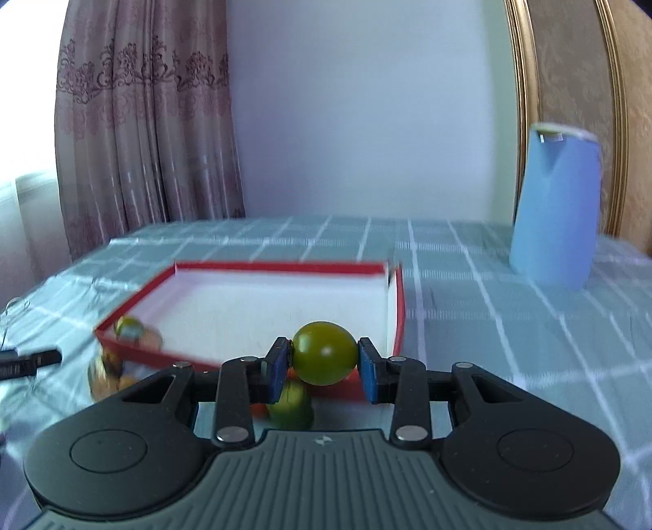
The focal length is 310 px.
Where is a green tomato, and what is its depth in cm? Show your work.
Location: (324, 348)
Edges: (325, 321), (325, 385)
Span in the image = 385 - 321 = 64 px
True span: about 2.8 cm
Depth = focal length * true span / span in the image = 310 * 2.8 / 64 = 13.6 cm
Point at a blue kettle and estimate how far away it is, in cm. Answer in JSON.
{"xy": [558, 214], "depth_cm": 32.2}
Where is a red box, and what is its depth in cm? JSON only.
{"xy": [214, 313], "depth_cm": 34.8}
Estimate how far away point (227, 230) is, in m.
0.667
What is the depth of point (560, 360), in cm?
22.4
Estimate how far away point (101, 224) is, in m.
0.893
